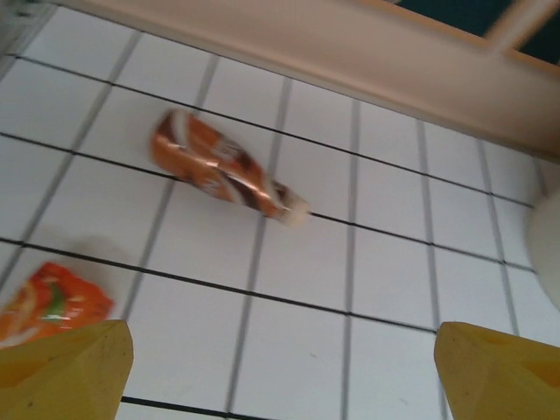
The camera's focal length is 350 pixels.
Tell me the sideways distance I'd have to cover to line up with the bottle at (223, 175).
Left: 5.3 cm.

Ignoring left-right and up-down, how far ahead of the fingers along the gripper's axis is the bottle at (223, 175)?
Approx. 23.1 cm.

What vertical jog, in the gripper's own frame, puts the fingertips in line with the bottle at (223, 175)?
Down: 3.9 cm.

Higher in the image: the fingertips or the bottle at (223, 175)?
The bottle at (223, 175).

